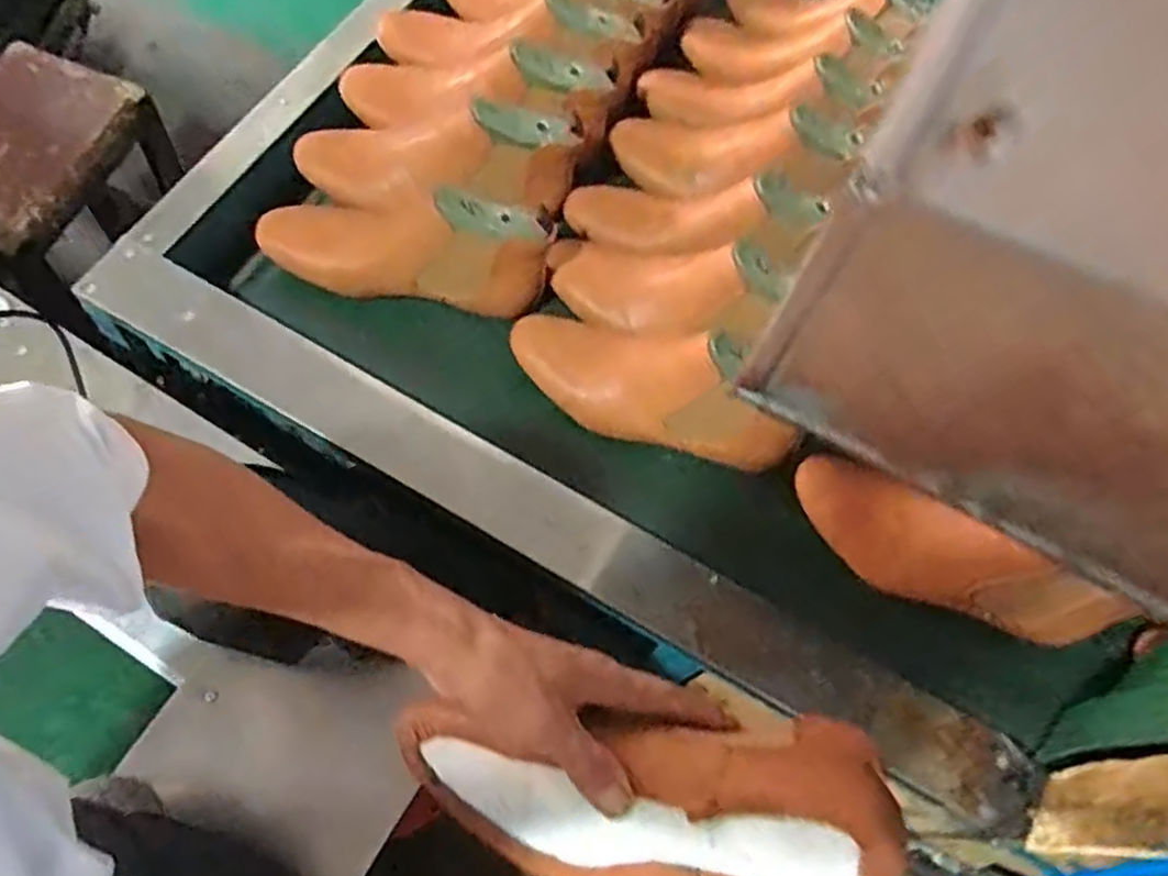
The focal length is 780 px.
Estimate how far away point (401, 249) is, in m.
0.727
